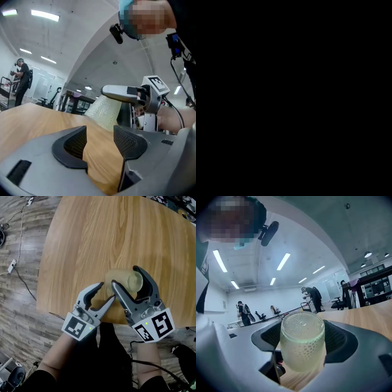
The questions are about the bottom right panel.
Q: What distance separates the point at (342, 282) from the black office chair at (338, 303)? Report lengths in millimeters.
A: Somewhere around 695 mm.
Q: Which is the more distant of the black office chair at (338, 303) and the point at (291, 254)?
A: The point at (291, 254) is further away.
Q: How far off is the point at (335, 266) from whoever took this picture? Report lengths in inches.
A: I'd say 153.1 in.
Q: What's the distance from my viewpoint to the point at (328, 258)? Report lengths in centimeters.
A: It's roughly 350.0 cm from the lens.
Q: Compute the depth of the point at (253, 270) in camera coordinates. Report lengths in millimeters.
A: 3185 mm or so.
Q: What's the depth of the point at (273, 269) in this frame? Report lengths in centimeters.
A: About 387.3 cm from the camera.
